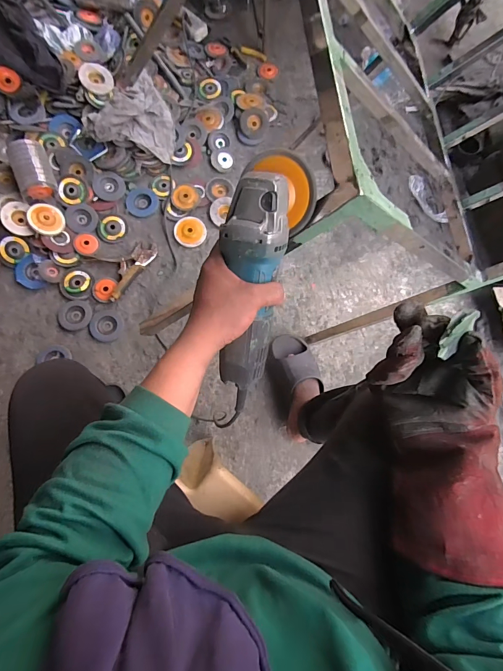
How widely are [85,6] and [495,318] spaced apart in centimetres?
161.5

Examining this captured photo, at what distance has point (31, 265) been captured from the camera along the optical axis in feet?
3.283

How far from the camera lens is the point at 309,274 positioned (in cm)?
108.2

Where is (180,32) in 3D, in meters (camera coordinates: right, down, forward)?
(-0.250, -1.035, 1.256)

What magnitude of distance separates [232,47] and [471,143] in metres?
0.866

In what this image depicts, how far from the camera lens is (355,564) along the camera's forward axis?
1.235 feet

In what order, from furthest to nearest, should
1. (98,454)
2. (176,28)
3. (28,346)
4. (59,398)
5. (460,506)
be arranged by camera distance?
(176,28) → (28,346) → (59,398) → (460,506) → (98,454)

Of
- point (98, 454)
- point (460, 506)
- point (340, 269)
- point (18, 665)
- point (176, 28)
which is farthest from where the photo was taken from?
point (176, 28)

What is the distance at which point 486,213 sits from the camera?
1.101m

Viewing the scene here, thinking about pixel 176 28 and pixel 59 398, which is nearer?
pixel 59 398

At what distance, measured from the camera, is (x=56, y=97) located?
1103 mm

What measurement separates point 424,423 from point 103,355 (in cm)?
84.7

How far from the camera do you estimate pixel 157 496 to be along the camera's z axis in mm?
323

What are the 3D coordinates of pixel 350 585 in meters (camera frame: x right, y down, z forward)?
(0.104, 0.267, 0.369)

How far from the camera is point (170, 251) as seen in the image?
1081 millimetres

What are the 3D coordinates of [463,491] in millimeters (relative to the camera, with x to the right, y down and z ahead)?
(203, 151, 346)

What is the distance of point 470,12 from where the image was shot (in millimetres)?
1233

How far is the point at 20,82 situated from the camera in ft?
3.275

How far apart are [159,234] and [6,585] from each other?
994 millimetres

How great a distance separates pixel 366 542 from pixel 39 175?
3.795ft

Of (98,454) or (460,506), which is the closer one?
(98,454)

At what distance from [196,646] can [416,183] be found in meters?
1.286

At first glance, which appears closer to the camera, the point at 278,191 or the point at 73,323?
the point at 278,191
